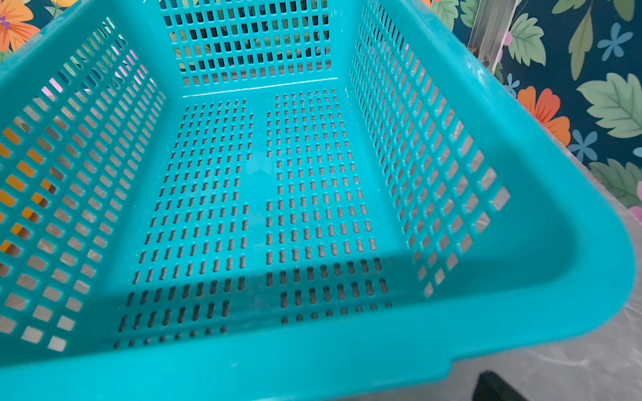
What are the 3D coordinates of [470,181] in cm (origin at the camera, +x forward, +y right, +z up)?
(13.6, 6.6, 0.8)

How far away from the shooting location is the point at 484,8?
388 millimetres

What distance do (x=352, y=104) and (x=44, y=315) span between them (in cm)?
28.5

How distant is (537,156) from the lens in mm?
105

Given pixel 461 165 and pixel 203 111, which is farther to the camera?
pixel 203 111

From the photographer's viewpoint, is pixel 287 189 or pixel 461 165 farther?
pixel 287 189

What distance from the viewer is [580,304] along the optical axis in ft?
0.242

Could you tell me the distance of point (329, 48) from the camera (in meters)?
0.335

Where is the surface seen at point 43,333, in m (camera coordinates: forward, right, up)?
(0.151, -0.144, -0.064)

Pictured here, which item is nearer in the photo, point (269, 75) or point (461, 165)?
point (461, 165)

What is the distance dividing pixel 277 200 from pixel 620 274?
196mm

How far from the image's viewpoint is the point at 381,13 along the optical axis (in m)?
0.239

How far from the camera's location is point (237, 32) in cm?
32.0

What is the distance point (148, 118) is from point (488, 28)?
0.411 metres

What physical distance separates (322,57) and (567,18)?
0.828 feet

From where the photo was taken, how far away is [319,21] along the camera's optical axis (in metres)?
0.318

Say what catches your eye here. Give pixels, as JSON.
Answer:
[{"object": "blue basket", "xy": [197, 389]}]

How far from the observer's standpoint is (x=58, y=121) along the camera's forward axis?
0.640 feet
